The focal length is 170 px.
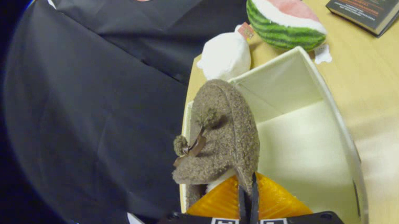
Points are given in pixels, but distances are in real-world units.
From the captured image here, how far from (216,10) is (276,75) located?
1.838 ft

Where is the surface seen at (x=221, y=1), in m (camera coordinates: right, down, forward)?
(0.044, -0.482, 0.515)

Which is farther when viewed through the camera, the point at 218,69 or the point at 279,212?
the point at 218,69

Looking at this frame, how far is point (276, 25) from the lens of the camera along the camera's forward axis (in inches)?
10.27

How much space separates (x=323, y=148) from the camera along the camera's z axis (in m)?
0.206

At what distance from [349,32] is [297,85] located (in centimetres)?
26.5

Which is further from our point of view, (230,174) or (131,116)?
(131,116)

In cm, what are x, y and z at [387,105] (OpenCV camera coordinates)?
(29.2, -0.3, 14.0)

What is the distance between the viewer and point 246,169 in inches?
4.67

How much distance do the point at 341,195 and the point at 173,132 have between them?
821 millimetres

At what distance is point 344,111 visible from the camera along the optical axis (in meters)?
0.210

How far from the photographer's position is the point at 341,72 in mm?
228

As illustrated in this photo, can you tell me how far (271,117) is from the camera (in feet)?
0.956

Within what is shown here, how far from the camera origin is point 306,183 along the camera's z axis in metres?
0.211

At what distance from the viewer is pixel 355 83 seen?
0.658 feet

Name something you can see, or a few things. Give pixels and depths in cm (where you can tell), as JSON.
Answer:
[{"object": "watermelon plush", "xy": [284, 19], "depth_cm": 24.6}, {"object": "white plush", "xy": [225, 57], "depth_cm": 36.3}, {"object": "open storage box", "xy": [334, 117]}]

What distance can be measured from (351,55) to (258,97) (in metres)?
0.236

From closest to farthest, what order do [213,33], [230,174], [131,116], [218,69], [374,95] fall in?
[230,174], [374,95], [218,69], [213,33], [131,116]
